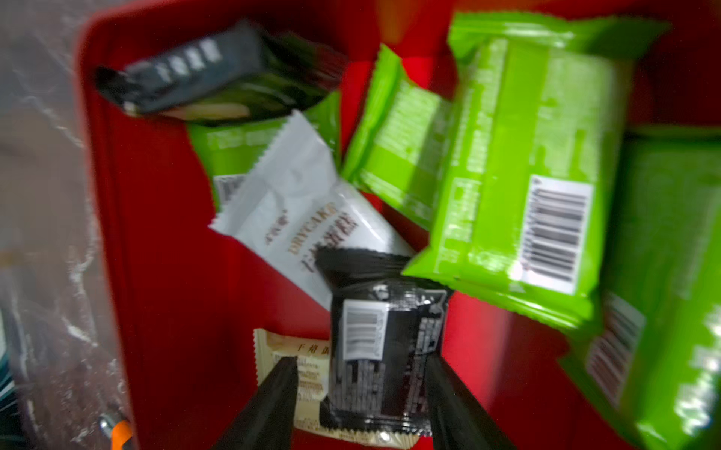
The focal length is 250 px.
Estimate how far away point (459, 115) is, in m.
0.074
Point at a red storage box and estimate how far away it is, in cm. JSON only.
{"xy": [196, 291], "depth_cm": 13.6}
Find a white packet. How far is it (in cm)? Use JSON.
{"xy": [294, 208], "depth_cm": 9.3}
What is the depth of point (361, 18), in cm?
7.7
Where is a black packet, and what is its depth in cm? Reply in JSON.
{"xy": [389, 310], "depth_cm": 8.6}
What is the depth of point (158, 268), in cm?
11.6
